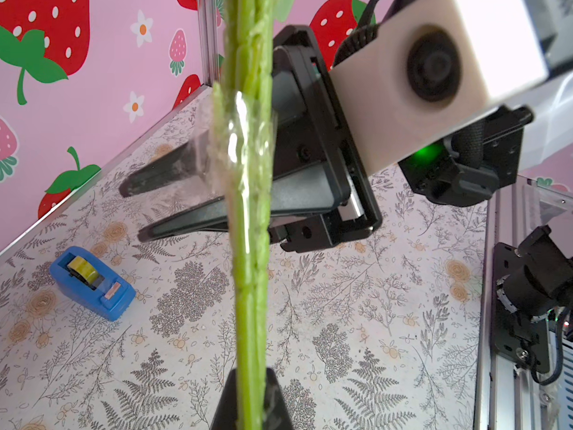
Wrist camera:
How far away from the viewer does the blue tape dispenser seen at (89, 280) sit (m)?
0.447 m.
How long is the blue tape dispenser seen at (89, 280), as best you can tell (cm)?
12.7 cm.
